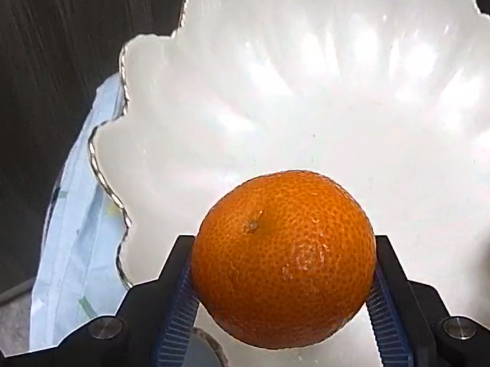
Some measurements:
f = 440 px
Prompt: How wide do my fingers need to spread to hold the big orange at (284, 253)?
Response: roughly 1.7in

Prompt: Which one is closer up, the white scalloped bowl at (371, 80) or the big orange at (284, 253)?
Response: the big orange

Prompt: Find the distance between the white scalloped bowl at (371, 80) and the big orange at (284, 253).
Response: roughly 8.7in

